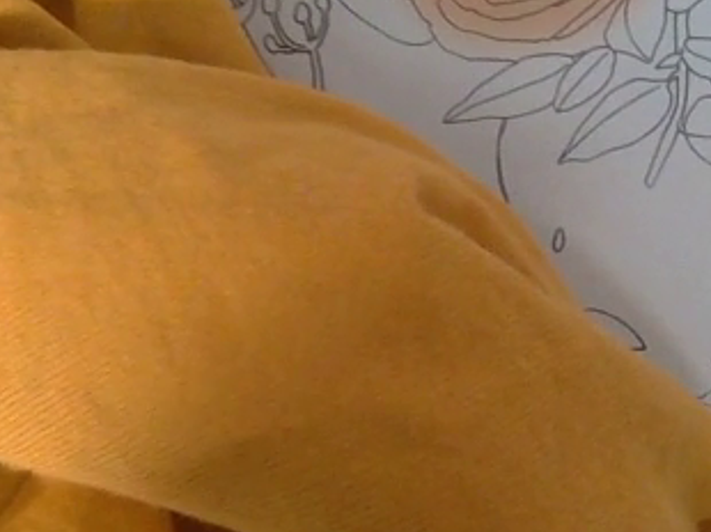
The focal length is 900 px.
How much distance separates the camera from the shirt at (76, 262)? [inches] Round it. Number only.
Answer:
3
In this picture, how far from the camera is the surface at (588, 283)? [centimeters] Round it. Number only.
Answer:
13
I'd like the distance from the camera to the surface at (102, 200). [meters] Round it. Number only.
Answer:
0.08
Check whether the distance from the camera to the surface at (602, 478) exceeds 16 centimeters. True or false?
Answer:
false
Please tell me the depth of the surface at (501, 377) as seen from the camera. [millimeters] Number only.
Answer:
82
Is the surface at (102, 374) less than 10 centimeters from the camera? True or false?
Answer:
true
